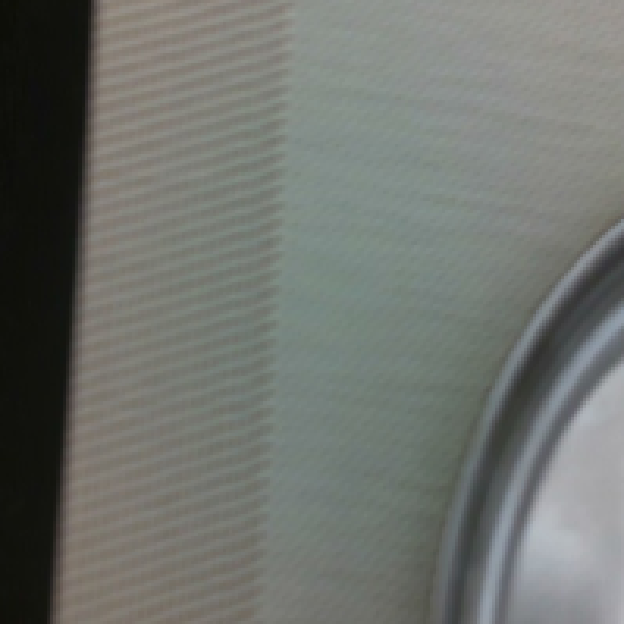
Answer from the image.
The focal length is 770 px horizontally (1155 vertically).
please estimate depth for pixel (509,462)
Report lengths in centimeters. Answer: around 16.3 centimeters
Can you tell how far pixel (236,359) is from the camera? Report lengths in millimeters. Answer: around 170 millimeters
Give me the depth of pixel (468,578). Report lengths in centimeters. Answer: around 16.0 centimeters
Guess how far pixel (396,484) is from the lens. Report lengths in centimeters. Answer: around 16.9 centimeters
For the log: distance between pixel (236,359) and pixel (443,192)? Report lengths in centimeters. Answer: around 5.3 centimeters
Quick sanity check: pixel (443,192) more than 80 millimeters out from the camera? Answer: yes
